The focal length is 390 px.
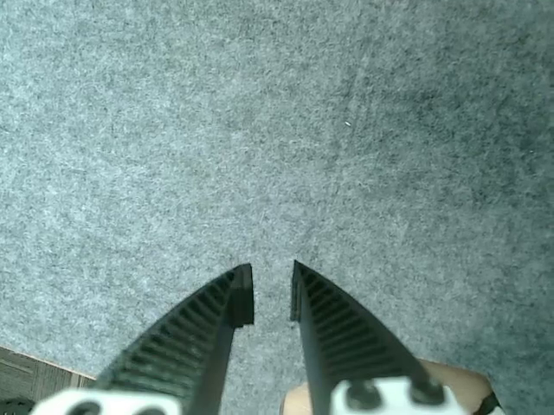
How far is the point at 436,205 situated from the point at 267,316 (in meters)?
0.126

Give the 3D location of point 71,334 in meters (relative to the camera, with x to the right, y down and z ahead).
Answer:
(-0.145, 0.090, 0.279)

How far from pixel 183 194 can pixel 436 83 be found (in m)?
0.164

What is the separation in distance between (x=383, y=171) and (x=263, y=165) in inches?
2.81

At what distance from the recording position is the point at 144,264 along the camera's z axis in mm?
263

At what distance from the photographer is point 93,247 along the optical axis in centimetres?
26.6

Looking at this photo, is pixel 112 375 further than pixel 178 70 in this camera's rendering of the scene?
No

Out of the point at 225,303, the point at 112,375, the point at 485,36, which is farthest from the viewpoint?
the point at 485,36

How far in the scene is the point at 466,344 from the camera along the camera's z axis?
0.235 meters

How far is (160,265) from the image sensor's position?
26.1cm

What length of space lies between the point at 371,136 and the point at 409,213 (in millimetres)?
51

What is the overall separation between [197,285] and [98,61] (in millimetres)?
155

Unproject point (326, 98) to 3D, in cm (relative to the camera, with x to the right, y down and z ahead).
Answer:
(3.0, -6.4, 22.7)

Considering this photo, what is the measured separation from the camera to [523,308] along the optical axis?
23.1 centimetres

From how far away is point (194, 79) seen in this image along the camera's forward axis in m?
0.236

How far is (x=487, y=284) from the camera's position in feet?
0.758

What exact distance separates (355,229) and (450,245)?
0.182 feet

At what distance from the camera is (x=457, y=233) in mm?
229

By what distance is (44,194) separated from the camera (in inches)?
10.41

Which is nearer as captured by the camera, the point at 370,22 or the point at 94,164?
the point at 370,22

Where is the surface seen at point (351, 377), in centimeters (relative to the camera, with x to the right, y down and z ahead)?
(1.6, 3.6, 8.3)

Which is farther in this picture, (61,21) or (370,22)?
(61,21)

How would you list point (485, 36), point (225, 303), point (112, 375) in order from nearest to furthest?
1. point (112, 375)
2. point (225, 303)
3. point (485, 36)
